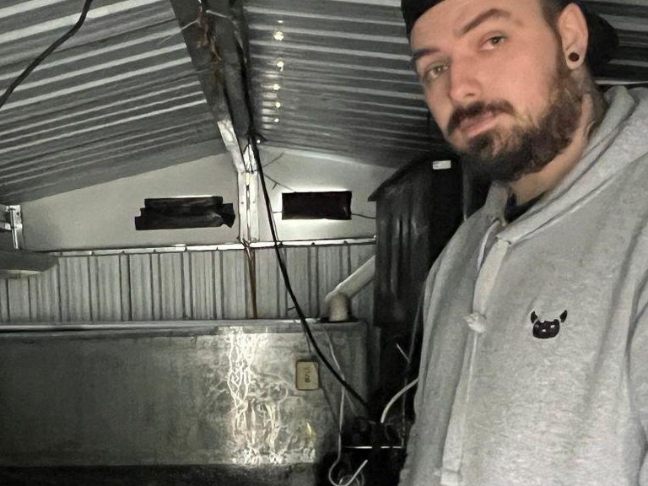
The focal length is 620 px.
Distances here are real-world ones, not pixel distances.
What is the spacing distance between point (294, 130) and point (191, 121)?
1.93ft

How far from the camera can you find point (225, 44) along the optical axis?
1659mm

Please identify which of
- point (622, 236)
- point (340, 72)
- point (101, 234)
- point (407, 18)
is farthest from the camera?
point (101, 234)

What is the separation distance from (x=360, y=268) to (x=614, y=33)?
2237 mm

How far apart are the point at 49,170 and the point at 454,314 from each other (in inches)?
97.2

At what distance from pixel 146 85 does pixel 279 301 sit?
1839 mm

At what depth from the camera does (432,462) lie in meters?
1.09

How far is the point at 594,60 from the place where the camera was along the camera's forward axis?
4.06 feet

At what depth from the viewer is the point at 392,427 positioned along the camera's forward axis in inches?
89.0

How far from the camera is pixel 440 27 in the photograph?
1072 mm

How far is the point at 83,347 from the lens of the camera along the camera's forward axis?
2.13 m

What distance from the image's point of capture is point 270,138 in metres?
3.46

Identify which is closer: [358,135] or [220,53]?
[220,53]

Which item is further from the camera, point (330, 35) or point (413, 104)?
point (413, 104)

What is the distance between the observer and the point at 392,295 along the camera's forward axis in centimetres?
272

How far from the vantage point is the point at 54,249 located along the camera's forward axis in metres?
3.59

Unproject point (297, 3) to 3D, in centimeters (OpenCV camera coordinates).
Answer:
(-8, -62, 166)

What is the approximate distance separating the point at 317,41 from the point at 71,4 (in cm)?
77

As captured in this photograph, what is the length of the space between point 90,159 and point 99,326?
0.89 m

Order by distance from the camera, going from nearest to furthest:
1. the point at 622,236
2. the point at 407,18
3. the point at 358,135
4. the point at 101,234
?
1. the point at 622,236
2. the point at 407,18
3. the point at 358,135
4. the point at 101,234

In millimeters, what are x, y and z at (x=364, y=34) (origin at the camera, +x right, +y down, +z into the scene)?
(102, -587, 1829)

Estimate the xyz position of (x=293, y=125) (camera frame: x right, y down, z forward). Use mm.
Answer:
(-167, -575, 3087)

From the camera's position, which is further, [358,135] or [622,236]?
[358,135]
